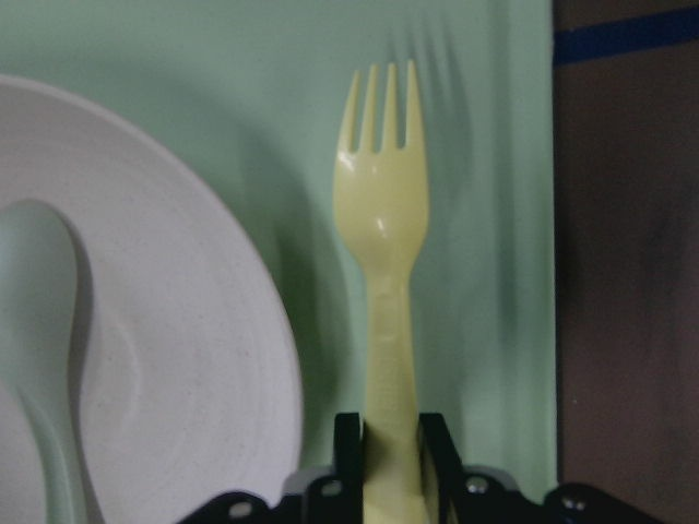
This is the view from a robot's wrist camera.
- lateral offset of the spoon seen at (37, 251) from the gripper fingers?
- Left by 0.118m
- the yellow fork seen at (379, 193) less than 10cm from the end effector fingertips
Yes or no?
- Yes
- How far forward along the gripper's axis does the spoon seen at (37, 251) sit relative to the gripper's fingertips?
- Approximately 0.016m
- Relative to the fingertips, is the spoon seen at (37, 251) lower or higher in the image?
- Higher
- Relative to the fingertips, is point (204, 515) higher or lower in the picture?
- Lower
